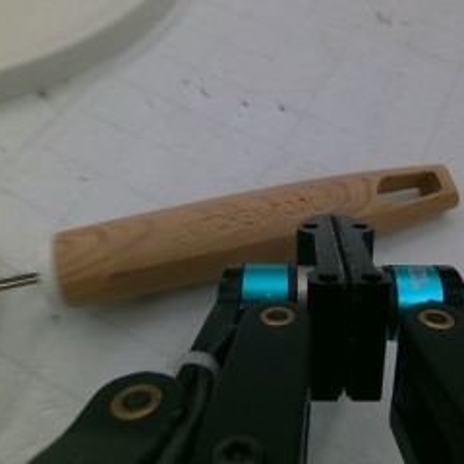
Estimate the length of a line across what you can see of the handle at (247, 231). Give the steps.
True size ≈ 11.8 cm
Endpoints: (54, 273), (455, 187)
Apparent size = √((455 - 54)² + (273 - 187)²) = 410 px
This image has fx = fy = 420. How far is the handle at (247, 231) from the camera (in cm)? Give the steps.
Depth = focal length × true size / apparent size = 420 × 11.8 / 410 = 12.1 cm
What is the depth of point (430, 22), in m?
0.195
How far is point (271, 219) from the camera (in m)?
0.117
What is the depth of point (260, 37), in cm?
17.9
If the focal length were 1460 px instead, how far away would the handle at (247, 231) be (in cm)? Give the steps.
Depth = focal length × true size / apparent size = 1460 × 11.8 / 410 = 42.0 cm
